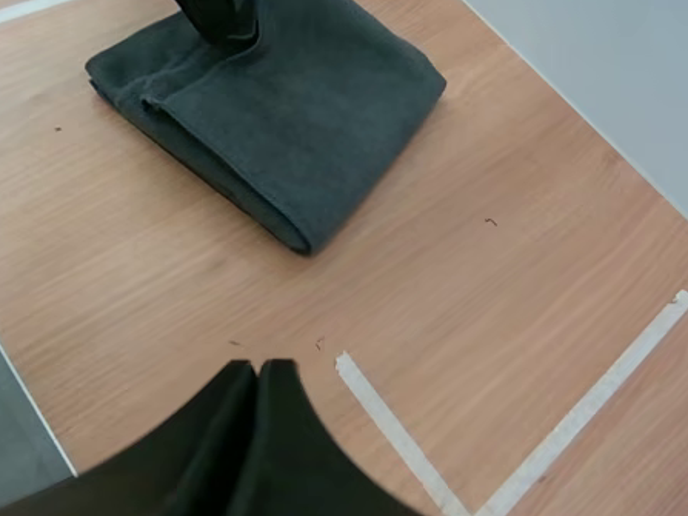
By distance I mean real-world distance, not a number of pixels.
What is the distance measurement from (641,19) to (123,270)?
38.8cm

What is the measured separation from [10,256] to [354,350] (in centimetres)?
20.3

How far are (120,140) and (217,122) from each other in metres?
0.066

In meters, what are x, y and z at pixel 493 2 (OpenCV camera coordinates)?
(0.128, -0.220, 0.501)

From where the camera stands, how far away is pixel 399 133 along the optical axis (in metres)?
0.411

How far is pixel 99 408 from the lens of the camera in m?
0.308

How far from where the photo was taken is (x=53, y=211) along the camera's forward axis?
1.134 feet

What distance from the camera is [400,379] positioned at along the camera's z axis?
0.356 meters

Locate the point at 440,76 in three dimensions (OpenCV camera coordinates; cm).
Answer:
(7.2, -13.6, 43.9)

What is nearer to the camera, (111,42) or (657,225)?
(111,42)

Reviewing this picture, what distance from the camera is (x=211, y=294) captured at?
34.9 centimetres

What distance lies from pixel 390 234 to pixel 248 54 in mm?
154

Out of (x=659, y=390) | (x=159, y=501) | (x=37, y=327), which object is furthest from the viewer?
(x=659, y=390)

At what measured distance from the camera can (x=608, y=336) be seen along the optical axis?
15.94 inches

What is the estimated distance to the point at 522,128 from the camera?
1.540ft

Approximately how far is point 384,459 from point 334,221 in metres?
0.141

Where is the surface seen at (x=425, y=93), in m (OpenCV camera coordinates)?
(0.059, -0.120, 0.427)

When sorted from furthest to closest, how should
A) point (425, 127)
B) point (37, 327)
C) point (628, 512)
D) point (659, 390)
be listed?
point (425, 127) > point (659, 390) > point (628, 512) > point (37, 327)

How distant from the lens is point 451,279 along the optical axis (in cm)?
39.4

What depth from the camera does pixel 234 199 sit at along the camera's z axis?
0.363 meters

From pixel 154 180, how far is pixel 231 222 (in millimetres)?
56

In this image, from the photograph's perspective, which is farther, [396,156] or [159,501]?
[396,156]
